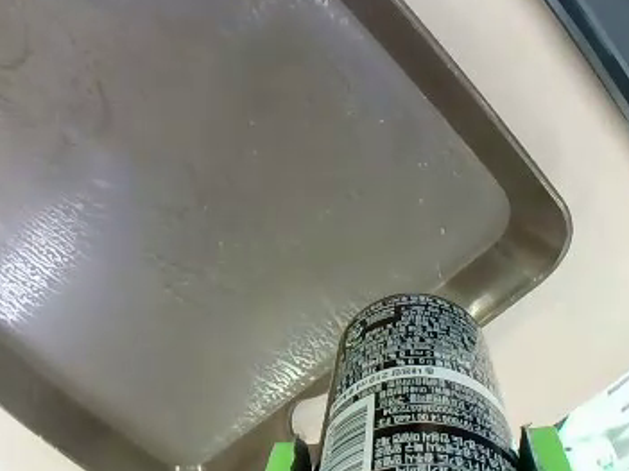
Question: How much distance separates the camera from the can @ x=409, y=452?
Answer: about 11.6 centimetres

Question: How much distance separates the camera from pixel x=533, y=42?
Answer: about 26.4 centimetres

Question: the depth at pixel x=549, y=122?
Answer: about 27.9 centimetres

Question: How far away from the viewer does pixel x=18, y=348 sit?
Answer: about 33.4 centimetres

